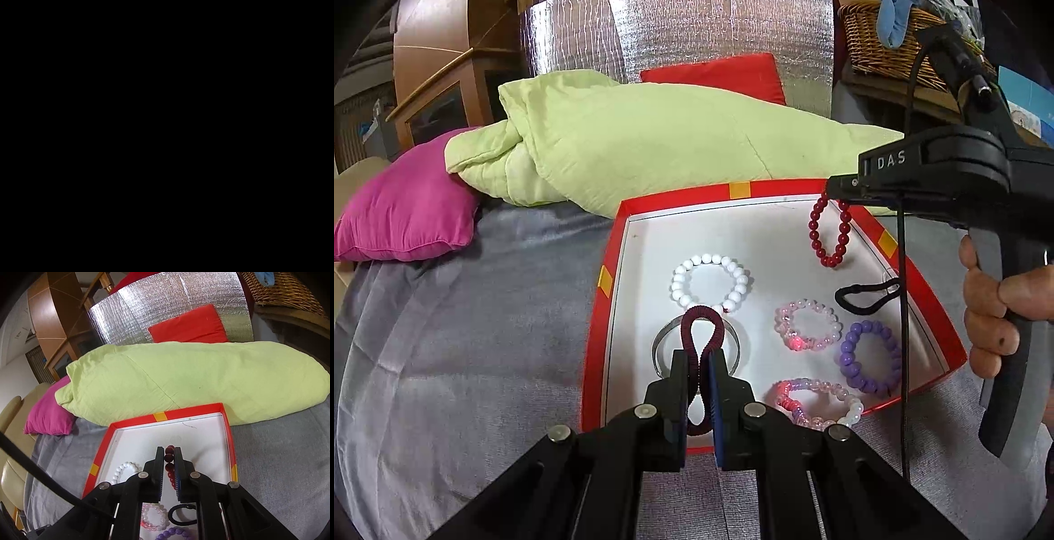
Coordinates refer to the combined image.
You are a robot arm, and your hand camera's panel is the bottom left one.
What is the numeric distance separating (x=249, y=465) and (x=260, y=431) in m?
0.074

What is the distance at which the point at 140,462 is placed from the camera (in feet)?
0.722

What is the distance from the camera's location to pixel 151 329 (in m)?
0.622

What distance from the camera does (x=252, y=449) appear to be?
0.170m

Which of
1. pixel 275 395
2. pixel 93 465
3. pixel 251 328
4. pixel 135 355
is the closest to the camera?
pixel 275 395

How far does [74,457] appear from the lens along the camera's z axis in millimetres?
323

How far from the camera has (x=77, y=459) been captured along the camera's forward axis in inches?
12.12

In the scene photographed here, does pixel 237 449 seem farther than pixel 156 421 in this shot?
No

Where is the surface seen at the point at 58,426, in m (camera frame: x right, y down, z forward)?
(-0.430, 0.034, 0.363)

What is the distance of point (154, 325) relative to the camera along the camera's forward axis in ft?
2.019

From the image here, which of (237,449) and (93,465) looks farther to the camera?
(93,465)

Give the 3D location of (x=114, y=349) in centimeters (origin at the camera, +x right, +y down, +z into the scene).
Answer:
(-19.0, -24.5, 38.3)

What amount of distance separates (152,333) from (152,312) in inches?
5.52

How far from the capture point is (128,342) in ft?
2.352

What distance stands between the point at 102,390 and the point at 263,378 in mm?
327

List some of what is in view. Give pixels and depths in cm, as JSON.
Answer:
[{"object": "red cushion", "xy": [190, 326], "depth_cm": 53.6}]

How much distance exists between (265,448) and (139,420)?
257 millimetres

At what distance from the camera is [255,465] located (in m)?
0.150
